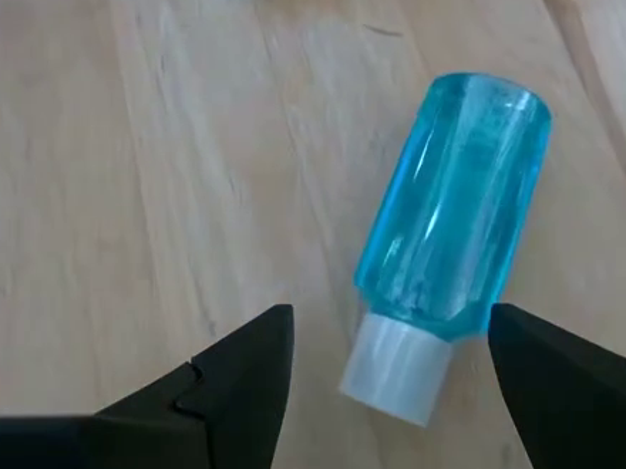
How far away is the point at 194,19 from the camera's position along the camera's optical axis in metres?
0.157

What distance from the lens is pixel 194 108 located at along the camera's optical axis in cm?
14.7

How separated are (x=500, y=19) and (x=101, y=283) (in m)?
0.150

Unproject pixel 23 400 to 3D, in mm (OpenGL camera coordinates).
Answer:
(-76, -43, -125)

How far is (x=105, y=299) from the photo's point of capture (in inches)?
5.17

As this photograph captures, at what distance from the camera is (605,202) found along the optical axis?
0.131 meters

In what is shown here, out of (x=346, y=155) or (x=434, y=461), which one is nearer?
(x=434, y=461)

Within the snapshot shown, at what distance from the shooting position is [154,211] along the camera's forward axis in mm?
138

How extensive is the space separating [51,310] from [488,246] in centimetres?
11.8

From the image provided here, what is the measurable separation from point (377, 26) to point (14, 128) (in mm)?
119

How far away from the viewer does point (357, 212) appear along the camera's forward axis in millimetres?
134

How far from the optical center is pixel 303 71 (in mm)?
149

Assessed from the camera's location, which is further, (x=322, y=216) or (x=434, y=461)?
(x=322, y=216)

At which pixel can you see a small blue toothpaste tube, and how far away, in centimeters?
[457, 213], 11.2 centimeters

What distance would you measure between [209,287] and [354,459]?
0.060 m

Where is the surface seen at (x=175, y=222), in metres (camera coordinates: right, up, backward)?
(-0.039, 0.003, -0.137)

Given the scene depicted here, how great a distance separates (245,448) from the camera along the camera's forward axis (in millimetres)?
75

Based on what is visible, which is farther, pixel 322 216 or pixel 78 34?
pixel 78 34
